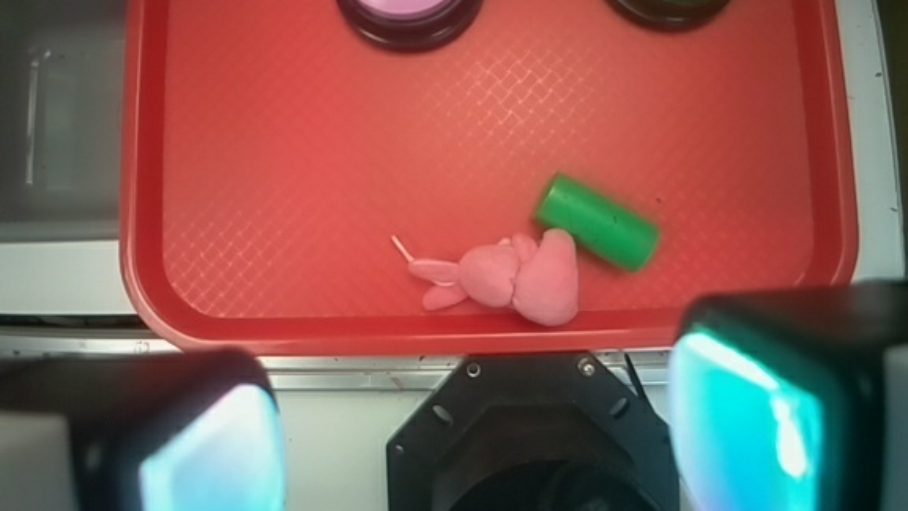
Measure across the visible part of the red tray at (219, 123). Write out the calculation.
True span ≈ 40.7 cm
Edges: (123, 108), (842, 74)
Span in pixels = √((842 − 123)² + (108 − 74)²) = 720 px
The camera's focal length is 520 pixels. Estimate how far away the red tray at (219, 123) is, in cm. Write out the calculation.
Distance from the camera = focal length × true span ÷ span in pixels = 520 × 40.7 ÷ 720 = 29.4 cm
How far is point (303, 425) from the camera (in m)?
0.29
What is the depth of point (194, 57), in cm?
29.9
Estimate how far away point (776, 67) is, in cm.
29.5
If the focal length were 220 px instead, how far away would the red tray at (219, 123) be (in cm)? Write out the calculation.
Distance from the camera = focal length × true span ÷ span in pixels = 220 × 40.7 ÷ 720 = 12.4 cm
